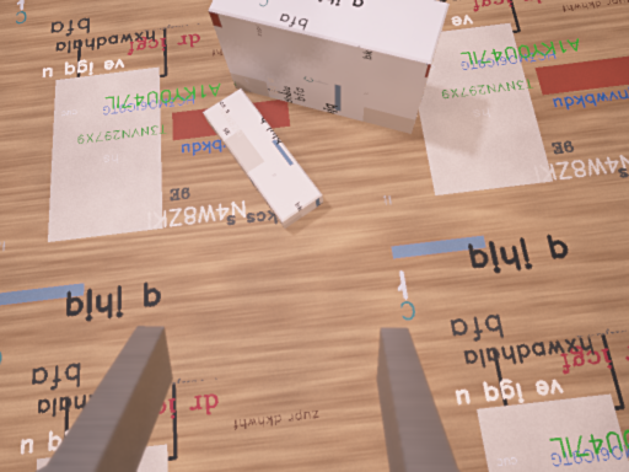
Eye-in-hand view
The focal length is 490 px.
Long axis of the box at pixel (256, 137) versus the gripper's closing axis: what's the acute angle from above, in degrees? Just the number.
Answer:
55
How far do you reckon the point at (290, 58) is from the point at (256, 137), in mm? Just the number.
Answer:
37
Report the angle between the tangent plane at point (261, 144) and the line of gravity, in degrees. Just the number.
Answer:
90
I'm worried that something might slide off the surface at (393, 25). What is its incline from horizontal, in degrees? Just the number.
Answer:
0
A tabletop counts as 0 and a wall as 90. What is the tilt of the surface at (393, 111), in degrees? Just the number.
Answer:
90
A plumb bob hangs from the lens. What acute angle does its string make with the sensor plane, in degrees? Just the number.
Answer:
73
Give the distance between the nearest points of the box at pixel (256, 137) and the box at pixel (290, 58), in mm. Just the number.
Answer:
4
